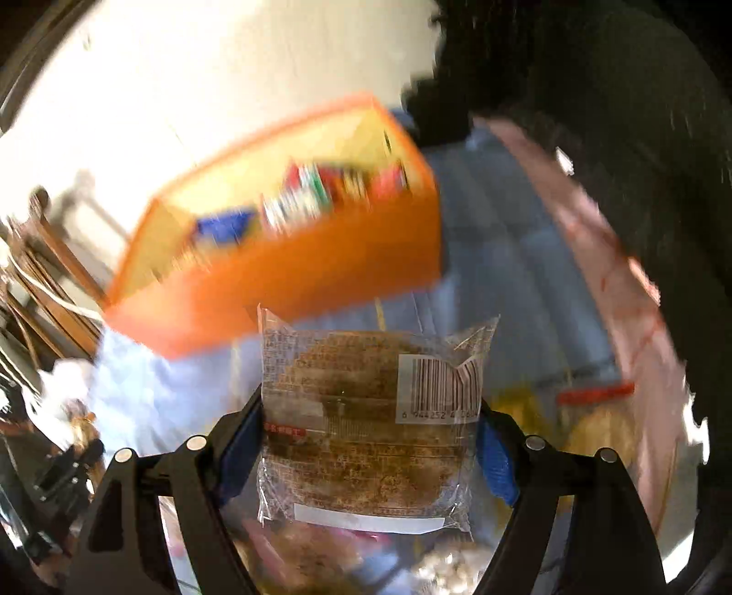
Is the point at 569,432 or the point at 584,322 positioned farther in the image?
the point at 584,322

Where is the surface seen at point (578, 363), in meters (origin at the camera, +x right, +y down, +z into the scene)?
(0.205, 0.054, 0.215)

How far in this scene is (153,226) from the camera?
0.978 feet

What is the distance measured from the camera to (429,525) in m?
0.080

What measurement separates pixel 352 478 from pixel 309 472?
1.5cm

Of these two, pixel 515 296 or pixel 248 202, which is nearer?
pixel 515 296

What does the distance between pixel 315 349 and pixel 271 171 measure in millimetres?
340

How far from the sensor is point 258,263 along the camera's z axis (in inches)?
7.74

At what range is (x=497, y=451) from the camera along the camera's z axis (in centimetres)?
7.1

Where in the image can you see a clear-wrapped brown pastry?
(362, 435)

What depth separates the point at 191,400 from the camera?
280 millimetres

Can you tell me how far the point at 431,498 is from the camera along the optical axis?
81 mm

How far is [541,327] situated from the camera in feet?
0.790

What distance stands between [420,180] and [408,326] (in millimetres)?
137

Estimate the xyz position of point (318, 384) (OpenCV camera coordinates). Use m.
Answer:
(-0.017, 0.026, 0.092)

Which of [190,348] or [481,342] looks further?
[190,348]

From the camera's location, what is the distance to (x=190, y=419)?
0.880ft

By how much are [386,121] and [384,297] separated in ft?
0.631
